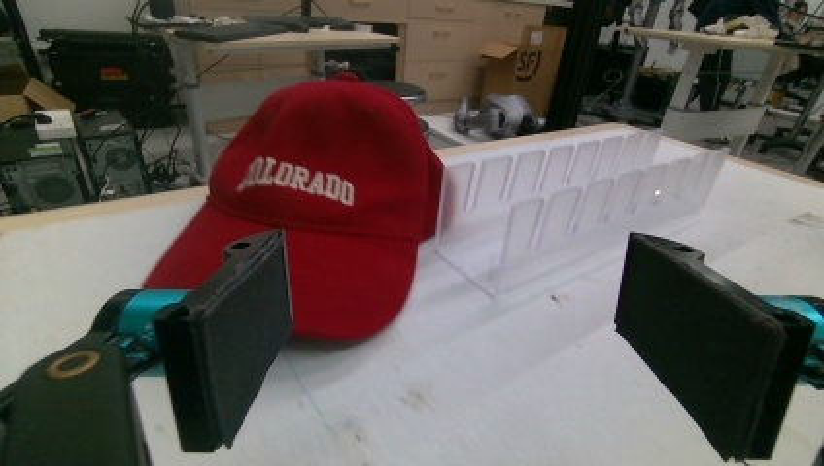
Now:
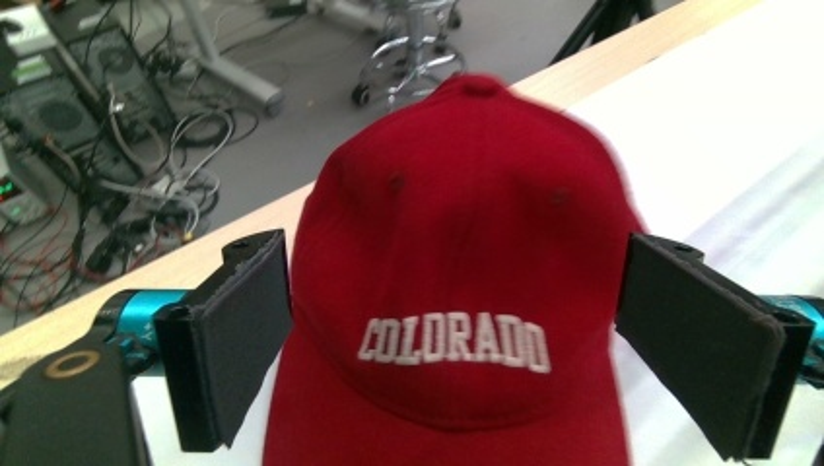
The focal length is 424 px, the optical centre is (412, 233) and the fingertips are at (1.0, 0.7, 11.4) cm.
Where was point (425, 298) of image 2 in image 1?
[283, 154]
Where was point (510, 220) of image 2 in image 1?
[340, 121]
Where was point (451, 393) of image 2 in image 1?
[288, 203]
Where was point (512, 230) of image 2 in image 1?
[341, 127]
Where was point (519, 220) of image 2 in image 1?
[346, 123]
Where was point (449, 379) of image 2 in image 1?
[288, 196]
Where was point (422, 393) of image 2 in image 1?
[270, 204]
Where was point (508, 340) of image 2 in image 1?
[330, 186]
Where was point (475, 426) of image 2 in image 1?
[299, 226]
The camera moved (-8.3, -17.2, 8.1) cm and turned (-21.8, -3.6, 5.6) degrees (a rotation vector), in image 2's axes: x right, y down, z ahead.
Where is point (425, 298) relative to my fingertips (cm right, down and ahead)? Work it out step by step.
Match in image 1: (283, 154)
Lens distortion: small
Corrected for the turn = (283, 154) rotated by (21.8, 3.6, -5.6) degrees = (278, -17)
Shift in y = -17 - 298 = -315 px
Pixels from centre = -17 - 233 = -250 px
Depth = (focal length · move down - pixels from centre · move ahead) / shift = (424 · (-17.2) - (-250) · 8.1) / (-315) = (-7292.8 - (-2025)) / (-315) = -5267.8 / (-315) = 16.7 cm
Right of the camera = (x - centre x) · depth / focal length = (425 - 412) · 16.7 / 424 = 0.5 cm
Down from the camera = (y - centre y) · depth / focal length = (298 - 233) · 16.7 / 424 = 2.6 cm
Offset = (right, down, depth) - fingertips = (0.5, 2.6, 16.7) - (1.0, 0.7, 11.4) = (-0.5, 1.9, 5.3) cm
Would the fingertips close on that exact spot? no
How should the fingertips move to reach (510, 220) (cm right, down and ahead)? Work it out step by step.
Match in image 1: (340, 121)
Lens distortion: small
Corrected for the turn = (340, 121) rotated by (21.8, 3.6, -5.6) degrees = (334, -70)
Shift in y = -70 - 220 = -290 px
Pixels from centre = -70 - 233 = -303 px
Depth = (focal length · move down - pixels from centre · move ahead) / shift = (424 · (-17.2) - (-303) · 8.1) / (-290) = (-7292.8 - (-2454.3)) / (-290) = -4838.5 / (-290) = 16.7 cm
Right of the camera = (x - centre x) · depth / focal length = (510 - 412) · 16.7 / 424 = 3.9 cm
Down from the camera = (y - centre y) · depth / focal length = (220 - 233) · 16.7 / 424 = -0.5 cm
Offset = (right, down, depth) - fingertips = (3.9, -0.5, 16.7) - (1.0, 0.7, 11.4) = (2.9, -1.2, 5.3) cm
Would the fingertips close on that exact spot? no
